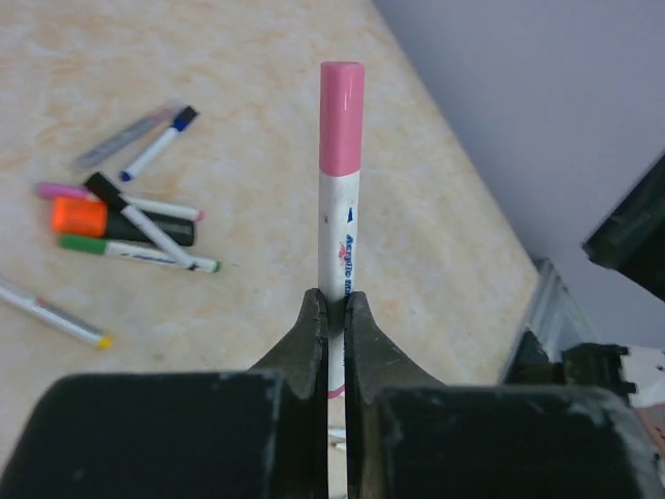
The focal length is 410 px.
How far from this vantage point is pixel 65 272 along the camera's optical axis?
295 mm

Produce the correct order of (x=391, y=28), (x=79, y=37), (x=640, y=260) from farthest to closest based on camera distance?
(x=391, y=28), (x=79, y=37), (x=640, y=260)

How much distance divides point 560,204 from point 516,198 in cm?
7.8

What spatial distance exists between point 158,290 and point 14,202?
0.385 ft

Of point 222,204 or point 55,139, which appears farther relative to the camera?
point 222,204

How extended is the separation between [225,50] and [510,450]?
1.678 ft

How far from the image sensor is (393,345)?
0.311ft

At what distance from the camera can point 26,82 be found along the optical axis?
31.7 centimetres

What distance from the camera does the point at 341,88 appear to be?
0.105 meters

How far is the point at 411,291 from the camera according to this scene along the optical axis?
1.750 ft

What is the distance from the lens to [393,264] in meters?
0.527

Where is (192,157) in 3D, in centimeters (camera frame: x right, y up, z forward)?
(-14.0, 8.9, 39.1)

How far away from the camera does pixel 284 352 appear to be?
0.090 metres

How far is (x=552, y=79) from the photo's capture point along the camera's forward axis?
2.183ft

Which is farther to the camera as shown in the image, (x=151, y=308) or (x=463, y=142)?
(x=463, y=142)

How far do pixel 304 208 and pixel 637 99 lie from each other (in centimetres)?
55.5

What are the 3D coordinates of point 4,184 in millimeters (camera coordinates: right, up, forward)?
(-239, 47, 288)

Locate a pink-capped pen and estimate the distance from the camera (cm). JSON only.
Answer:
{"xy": [340, 208], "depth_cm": 12.2}
